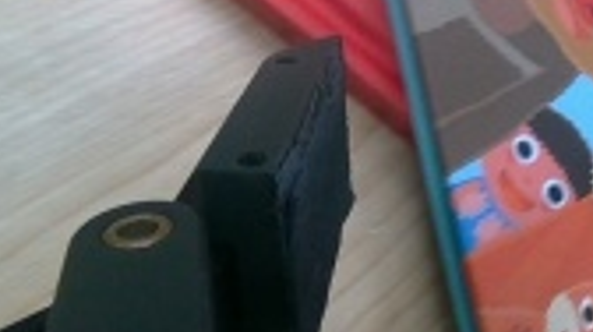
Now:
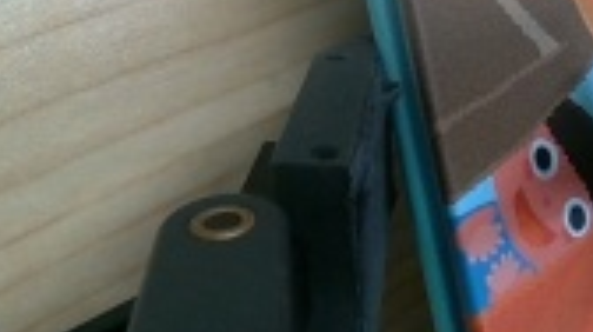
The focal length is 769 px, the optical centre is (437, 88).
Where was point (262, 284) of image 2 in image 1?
on the gripper
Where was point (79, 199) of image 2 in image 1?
out of view
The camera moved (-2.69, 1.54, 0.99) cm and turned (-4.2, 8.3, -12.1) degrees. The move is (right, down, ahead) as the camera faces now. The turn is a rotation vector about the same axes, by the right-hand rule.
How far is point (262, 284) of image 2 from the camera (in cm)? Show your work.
Same point in image 1: it moves with the camera, so can't triangulate
Estimated depth ≈ 6.2 cm
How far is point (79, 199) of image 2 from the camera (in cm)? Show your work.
Same point in image 1: out of view, so can't triangulate
Estimated depth ≈ 10.6 cm
